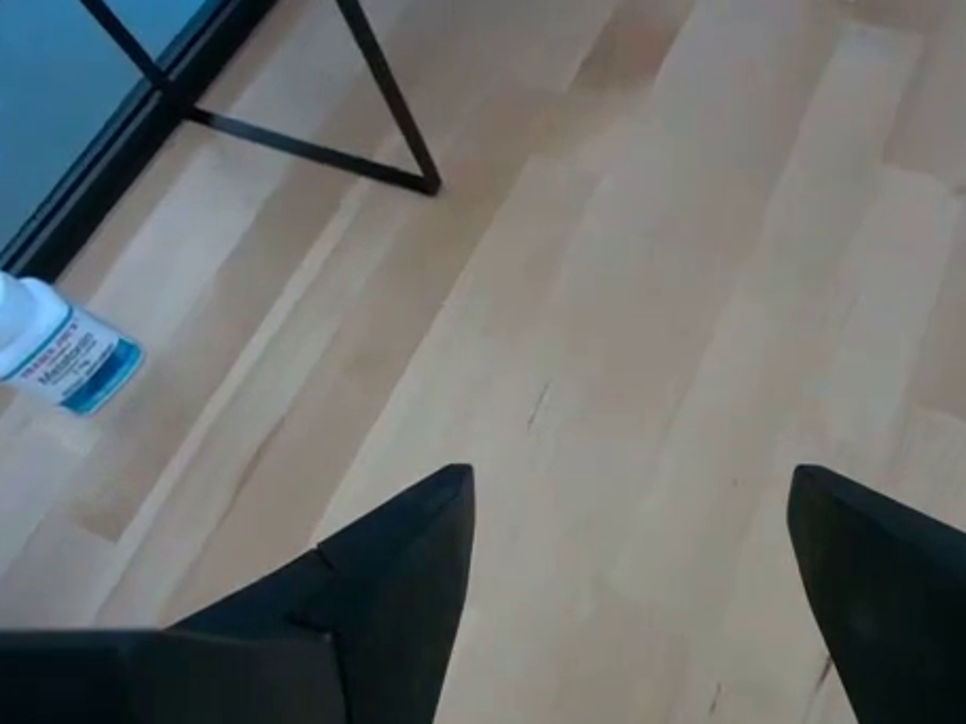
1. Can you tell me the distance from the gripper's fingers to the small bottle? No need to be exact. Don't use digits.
Thirty-five centimetres
